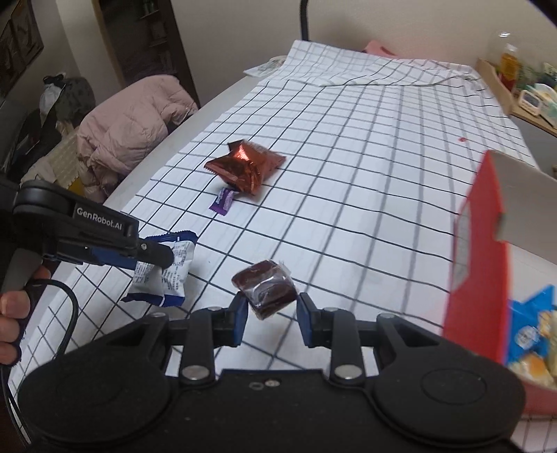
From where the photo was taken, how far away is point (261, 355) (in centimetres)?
21.1

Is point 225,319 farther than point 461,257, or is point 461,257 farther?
point 461,257

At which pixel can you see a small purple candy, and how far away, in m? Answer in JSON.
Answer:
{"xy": [222, 202], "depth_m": 0.331}

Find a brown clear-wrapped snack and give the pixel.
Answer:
(266, 289)

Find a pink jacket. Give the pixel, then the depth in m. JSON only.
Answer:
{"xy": [132, 125], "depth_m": 0.806}

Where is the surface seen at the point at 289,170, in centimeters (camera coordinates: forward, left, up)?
(36.3, -2.3, 9.6)

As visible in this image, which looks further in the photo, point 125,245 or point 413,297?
point 413,297

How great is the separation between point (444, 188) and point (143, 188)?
465 millimetres

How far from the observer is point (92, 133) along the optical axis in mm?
810

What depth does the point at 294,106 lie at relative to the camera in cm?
50.0

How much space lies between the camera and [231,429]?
40mm

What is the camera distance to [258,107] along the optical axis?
517mm

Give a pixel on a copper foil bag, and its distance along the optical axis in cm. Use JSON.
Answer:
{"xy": [246, 167], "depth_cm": 31.1}

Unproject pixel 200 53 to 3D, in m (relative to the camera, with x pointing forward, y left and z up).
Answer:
(0.969, 0.349, 0.875)

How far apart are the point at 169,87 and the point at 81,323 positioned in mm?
1012

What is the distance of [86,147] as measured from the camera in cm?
81.7

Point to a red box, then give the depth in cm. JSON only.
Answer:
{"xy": [477, 257], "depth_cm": 16.7}

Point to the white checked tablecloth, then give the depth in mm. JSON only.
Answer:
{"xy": [366, 157], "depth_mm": 362}

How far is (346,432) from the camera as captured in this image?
1.51 inches

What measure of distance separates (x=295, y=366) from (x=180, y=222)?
230 mm

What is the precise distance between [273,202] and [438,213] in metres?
0.213

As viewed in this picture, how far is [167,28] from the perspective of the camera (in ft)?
6.146

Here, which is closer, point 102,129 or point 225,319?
point 225,319
